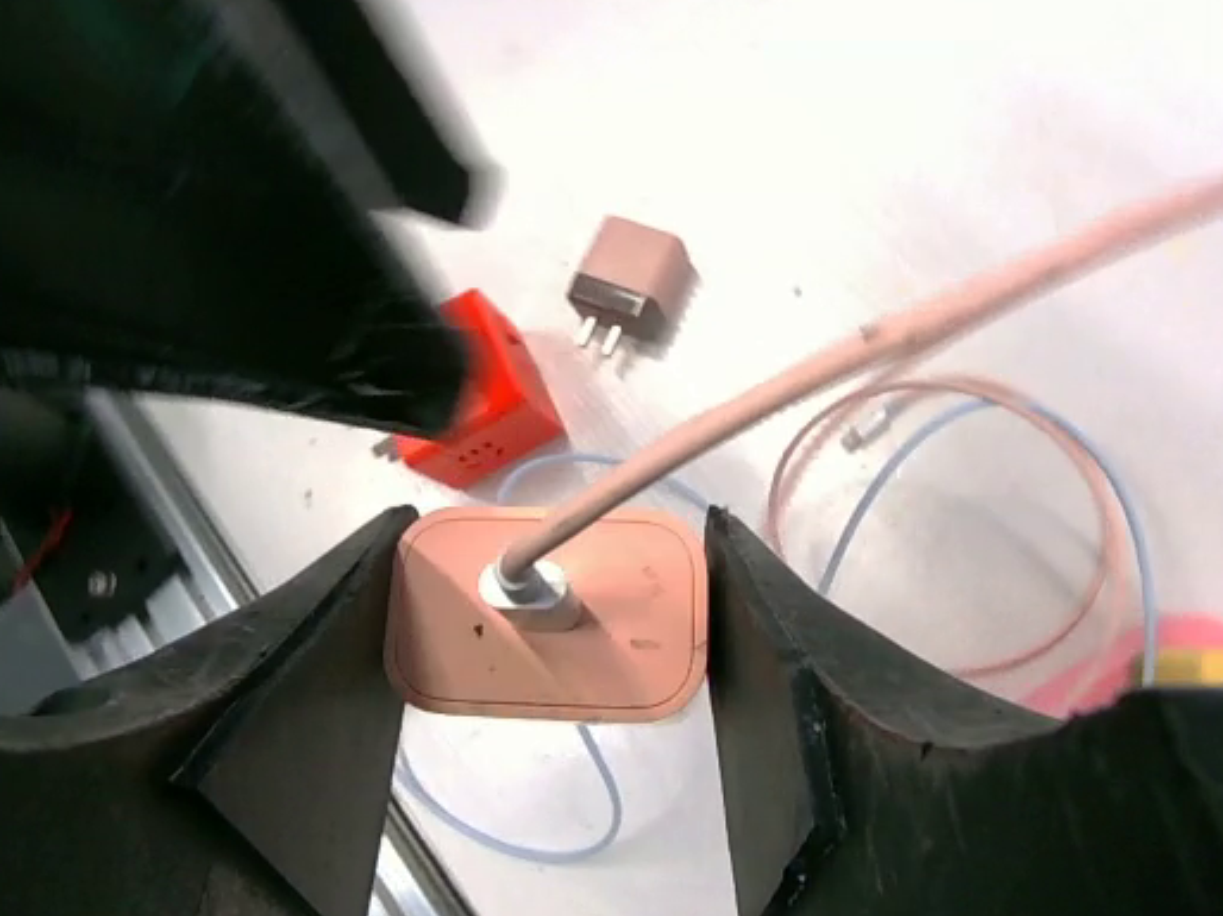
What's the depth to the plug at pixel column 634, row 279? approx. 410 millimetres
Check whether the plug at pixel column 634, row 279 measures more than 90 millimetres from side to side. nope
